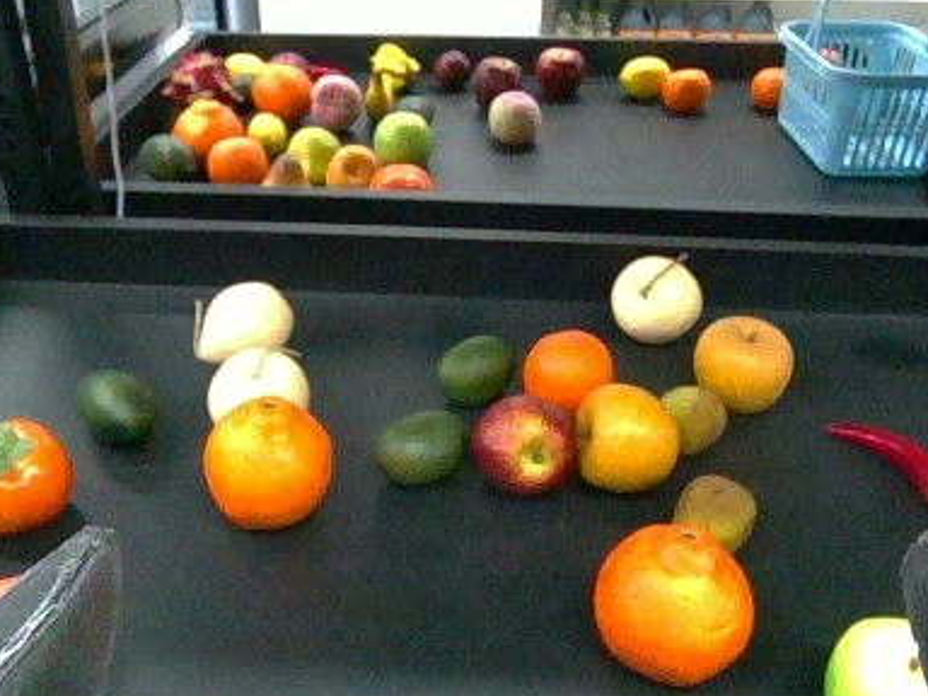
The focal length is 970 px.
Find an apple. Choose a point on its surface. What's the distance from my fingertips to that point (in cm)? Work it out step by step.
Where the fingertips would meet: at (501, 566), depth ≈ 10.0 cm
Apple: at (523, 443), depth ≈ 74.3 cm
Ahead = object depth - fingertip depth = 74.3 - 10.0 = 64.3 cm
Right of the fingertips ≈ 6.7 cm
Down from the fingertips ≈ 5.0 cm
Total distance = √(ahead² + right² + down²) = √(64.3² + 6.7² + 5.0²) = 64.8 cm
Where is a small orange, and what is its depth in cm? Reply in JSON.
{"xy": [569, 368], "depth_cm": 81.7}
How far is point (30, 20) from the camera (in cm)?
98.9
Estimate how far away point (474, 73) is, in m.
1.72
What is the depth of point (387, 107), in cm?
153.2
